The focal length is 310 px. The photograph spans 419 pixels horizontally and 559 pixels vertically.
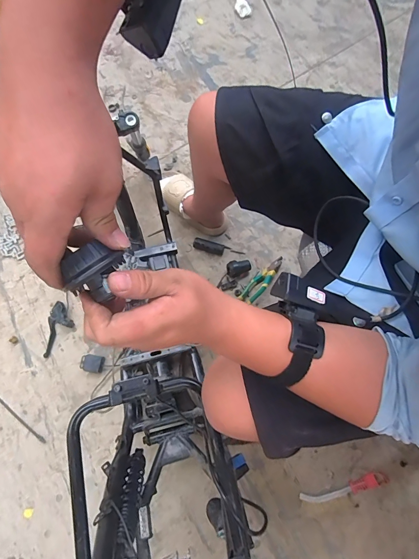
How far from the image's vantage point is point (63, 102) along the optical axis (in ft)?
0.577

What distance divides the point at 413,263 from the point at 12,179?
0.385m

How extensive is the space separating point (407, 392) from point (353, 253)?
211 millimetres

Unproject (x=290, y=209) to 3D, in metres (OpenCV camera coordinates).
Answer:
(0.137, -0.117, 0.523)

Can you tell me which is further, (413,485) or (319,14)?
(319,14)

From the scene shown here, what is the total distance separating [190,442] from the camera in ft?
2.407

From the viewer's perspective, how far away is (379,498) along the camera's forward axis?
79.2 centimetres

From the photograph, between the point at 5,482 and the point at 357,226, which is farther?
the point at 5,482

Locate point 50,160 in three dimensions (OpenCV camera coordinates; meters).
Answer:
(-0.094, -0.070, 0.183)

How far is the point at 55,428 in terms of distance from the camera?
881mm

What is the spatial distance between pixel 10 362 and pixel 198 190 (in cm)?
76.7

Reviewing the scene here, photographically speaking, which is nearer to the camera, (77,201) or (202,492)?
(77,201)

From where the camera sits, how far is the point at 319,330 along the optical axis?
314mm

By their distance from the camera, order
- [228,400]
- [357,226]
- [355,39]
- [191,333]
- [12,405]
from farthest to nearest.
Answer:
[355,39]
[12,405]
[357,226]
[228,400]
[191,333]

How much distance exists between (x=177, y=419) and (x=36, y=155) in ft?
2.257

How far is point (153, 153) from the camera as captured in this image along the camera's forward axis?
1085 millimetres

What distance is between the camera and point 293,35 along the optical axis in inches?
46.89

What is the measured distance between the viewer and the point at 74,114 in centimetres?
17.9

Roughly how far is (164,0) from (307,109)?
30.6 cm

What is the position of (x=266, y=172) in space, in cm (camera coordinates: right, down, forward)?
(9.2, -17.3, 50.1)

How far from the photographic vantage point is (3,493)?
0.846m

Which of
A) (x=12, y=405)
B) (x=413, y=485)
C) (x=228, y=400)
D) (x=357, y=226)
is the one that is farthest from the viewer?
(x=12, y=405)

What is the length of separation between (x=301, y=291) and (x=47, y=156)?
259mm
